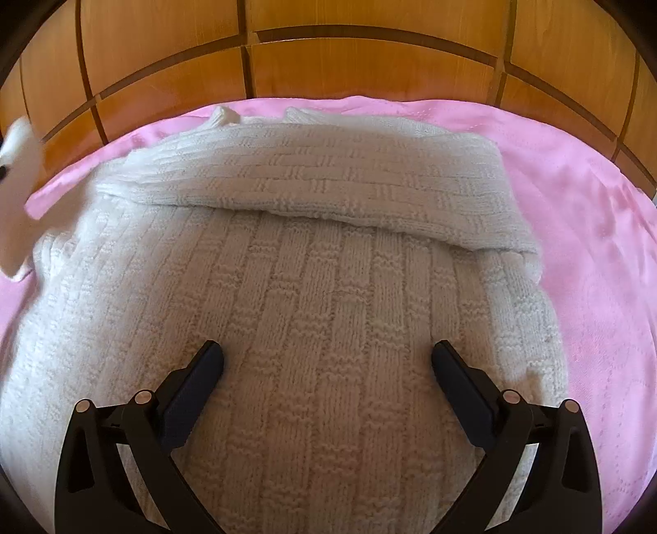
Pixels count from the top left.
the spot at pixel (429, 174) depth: 153 mm
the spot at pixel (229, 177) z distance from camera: 154 mm
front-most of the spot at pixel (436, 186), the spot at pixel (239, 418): the spot at pixel (239, 418)
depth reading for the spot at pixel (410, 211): 134 mm
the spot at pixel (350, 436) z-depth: 84 mm
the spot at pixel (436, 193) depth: 142 mm
